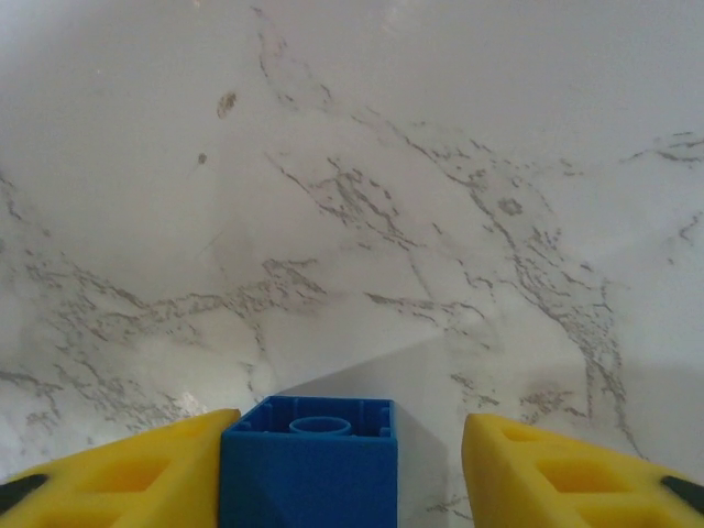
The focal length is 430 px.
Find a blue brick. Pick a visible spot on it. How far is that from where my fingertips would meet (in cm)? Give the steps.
Where the fingertips would meet: pixel (354, 434), depth ≈ 9.3 cm
Blue brick: pixel (309, 468), depth ≈ 7.6 cm
Forward = object depth - fingertip depth = 7.6 - 9.3 = -1.7 cm
Right of the fingertips ≈ -0.8 cm
Down from the fingertips ≈ -0.1 cm
Distance = sqrt(forward^2 + right^2 + down^2) = sqrt((-1.7)^2 + (-0.8)^2 + (-0.1)^2) = 1.9 cm
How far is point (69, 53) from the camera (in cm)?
12.1
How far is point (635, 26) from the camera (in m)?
0.107
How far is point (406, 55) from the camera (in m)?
0.112
